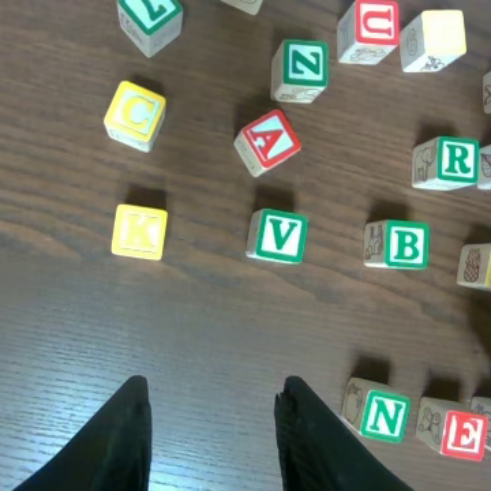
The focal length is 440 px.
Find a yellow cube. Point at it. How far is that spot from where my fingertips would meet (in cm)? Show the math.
Where the fingertips would meet: pixel (206, 402), depth ≈ 9.5 cm
Yellow cube: pixel (135, 113), depth ≈ 26.6 cm
Ahead = object depth - fingertip depth = 26.6 - 9.5 = 17.1 cm
Right of the fingertips ≈ -4.4 cm
Down from the fingertips ≈ -11.3 cm
Straight-line distance = √(ahead² + right² + down²) = √(17.1² + (-4.4)² + (-11.3)²) = 21.0 cm
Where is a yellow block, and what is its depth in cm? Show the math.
Location: (142, 222)
Opposite edges: (136, 256), (143, 207)
Span in the image = √((143 - 136)² + (256 - 207)²) = 49 px
Physical span ≈ 2.9 cm
Depth = focal length × physical span / span in the image = 440 × 2.9 / 49 = 26.0 cm
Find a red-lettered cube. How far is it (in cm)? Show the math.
Location: (266, 142)
Opposite edges: (254, 121), (279, 164)
Span in the image = √((279 - 254)² + (164 - 121)²) = 50 px
Physical span ≈ 3.0 cm
Depth = focal length × physical span / span in the image = 440 × 3.0 / 50 = 26.4 cm
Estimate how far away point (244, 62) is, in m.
0.31
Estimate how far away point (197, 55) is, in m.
0.30
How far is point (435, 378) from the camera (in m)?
0.32
